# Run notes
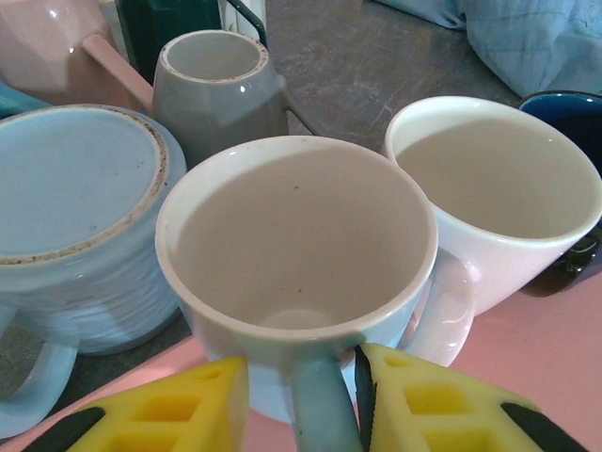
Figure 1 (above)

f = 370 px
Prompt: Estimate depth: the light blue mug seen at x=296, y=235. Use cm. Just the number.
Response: 13.8

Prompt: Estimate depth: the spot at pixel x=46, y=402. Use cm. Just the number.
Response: 15.5

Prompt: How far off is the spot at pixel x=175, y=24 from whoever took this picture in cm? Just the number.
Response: 26.6

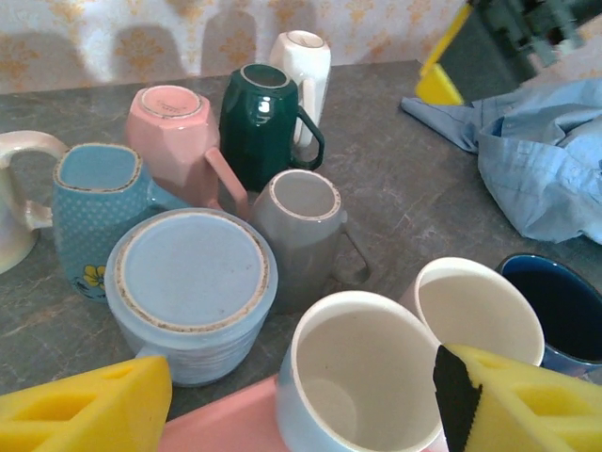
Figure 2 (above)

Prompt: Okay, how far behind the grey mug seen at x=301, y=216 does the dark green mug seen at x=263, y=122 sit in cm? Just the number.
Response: 9.7

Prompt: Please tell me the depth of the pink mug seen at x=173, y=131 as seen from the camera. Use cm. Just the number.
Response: 27.4

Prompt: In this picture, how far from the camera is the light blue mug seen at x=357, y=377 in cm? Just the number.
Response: 25.2

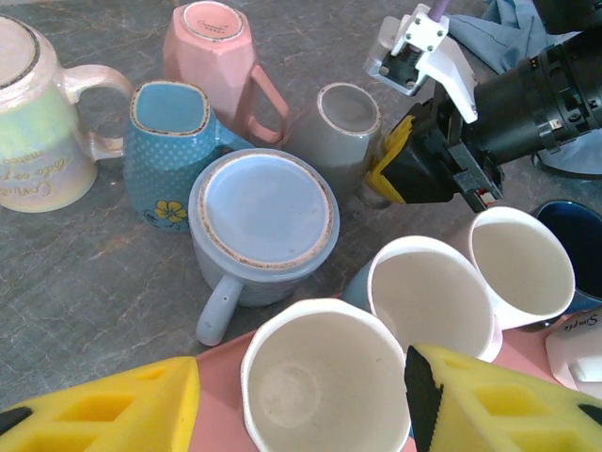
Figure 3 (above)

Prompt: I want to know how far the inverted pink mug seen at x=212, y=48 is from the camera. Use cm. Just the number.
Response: 26.8

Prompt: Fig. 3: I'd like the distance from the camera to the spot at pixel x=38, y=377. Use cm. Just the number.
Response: 24.5

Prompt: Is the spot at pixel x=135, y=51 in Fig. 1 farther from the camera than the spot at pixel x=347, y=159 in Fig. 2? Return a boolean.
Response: False

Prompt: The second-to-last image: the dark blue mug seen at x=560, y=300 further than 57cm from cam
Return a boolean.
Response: False

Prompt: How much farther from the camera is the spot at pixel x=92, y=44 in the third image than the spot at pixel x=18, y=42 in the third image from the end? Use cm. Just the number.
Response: 19.4

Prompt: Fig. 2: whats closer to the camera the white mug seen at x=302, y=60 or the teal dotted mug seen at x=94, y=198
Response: teal dotted mug

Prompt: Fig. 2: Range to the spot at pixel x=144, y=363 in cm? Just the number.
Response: 8.4

